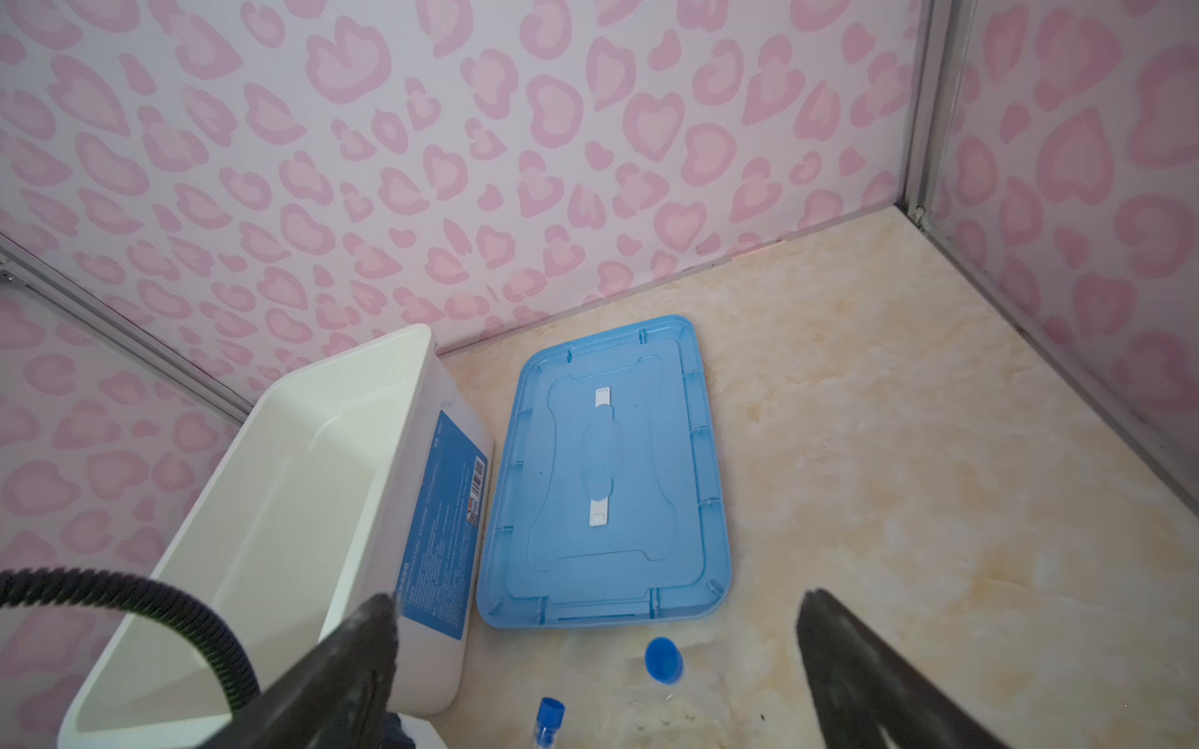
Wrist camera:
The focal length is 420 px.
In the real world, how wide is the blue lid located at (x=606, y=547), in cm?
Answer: about 24.8 cm
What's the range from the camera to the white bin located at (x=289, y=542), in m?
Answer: about 0.456 m
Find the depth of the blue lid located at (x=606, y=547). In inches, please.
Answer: about 15.7 in
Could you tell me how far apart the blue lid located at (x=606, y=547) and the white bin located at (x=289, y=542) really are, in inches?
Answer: about 13.7 in
